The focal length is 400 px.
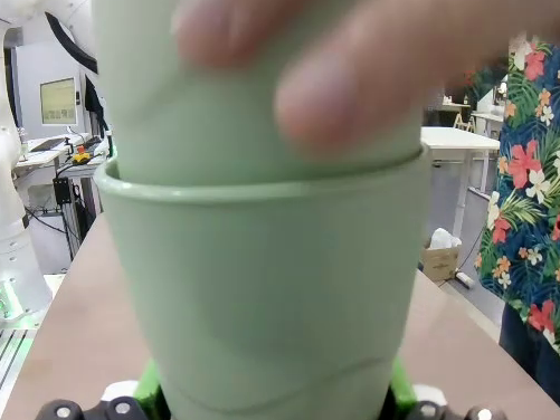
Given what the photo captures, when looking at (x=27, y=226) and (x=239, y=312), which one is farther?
(x=27, y=226)

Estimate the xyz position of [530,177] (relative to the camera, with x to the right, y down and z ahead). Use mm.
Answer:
(397, -56, 547)

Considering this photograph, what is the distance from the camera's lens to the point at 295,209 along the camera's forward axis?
0.198 ft

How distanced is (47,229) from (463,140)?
8.255ft

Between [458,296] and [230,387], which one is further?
[458,296]

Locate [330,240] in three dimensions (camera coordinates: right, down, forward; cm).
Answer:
(0.8, 0.5, 6.3)

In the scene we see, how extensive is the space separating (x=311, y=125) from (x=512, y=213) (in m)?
0.662

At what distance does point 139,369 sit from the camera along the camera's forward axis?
16.55 inches

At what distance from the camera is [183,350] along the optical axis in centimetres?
7.4

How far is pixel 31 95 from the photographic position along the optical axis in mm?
4550

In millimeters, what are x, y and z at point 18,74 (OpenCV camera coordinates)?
(-3648, -1984, 4567)

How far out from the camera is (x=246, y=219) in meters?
0.063

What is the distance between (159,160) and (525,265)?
665 mm

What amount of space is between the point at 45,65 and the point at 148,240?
5588 millimetres

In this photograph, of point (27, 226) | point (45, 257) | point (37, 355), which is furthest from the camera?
point (45, 257)

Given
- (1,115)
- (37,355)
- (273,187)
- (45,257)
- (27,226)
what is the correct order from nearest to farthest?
(273,187)
(37,355)
(1,115)
(27,226)
(45,257)

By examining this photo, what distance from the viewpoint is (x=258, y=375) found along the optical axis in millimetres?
74

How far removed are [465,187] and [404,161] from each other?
2.563m

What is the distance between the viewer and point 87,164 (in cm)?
210.5

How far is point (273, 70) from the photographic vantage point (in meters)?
0.054

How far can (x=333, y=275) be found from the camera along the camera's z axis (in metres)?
0.066

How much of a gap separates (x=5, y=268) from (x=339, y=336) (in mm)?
845
